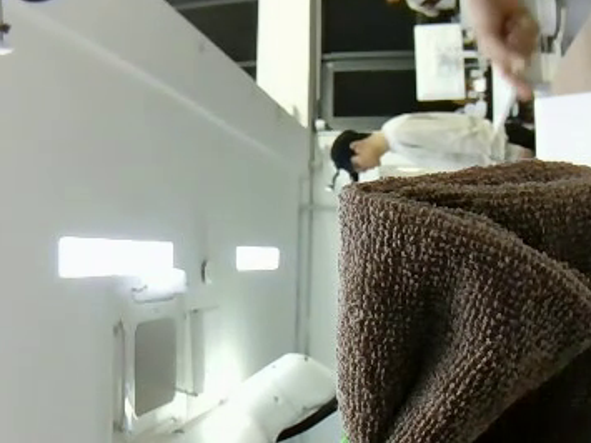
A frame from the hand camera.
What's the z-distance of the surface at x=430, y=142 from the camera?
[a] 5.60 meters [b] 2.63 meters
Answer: [b]
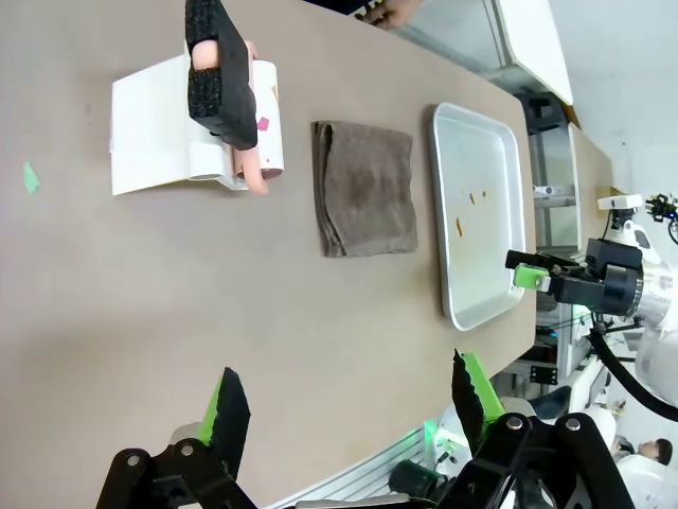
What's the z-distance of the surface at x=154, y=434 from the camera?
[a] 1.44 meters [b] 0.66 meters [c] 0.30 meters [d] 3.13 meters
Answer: [c]
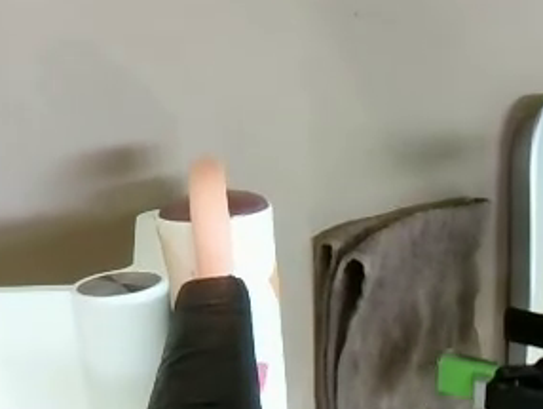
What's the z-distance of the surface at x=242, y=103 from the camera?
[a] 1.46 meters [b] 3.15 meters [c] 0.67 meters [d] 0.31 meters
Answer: [d]
